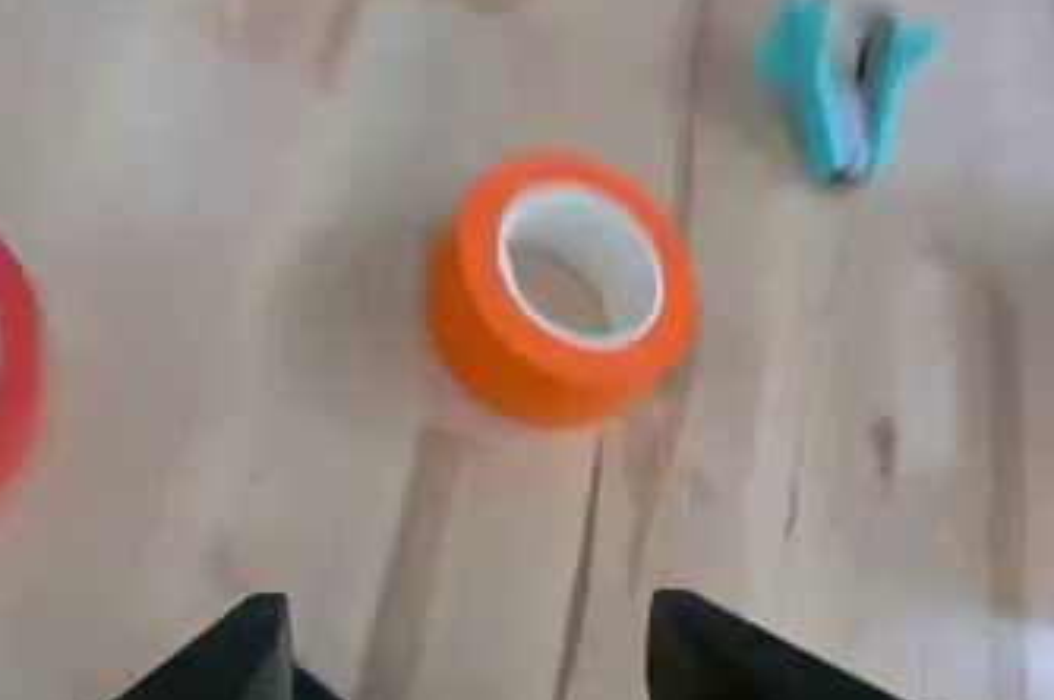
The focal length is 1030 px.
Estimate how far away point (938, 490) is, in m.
0.28
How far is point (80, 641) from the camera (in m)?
0.20
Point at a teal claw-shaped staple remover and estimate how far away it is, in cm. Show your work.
Location: (837, 58)
Edges: (754, 55), (897, 114)
Apparent size = √((897 - 754)² + (114 - 55)²) = 155 px
Actual size ≈ 4.6 cm
Depth = focal length × actual size / apparent size = 1030 × 4.6 / 155 = 30.6 cm
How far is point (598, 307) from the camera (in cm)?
26.7
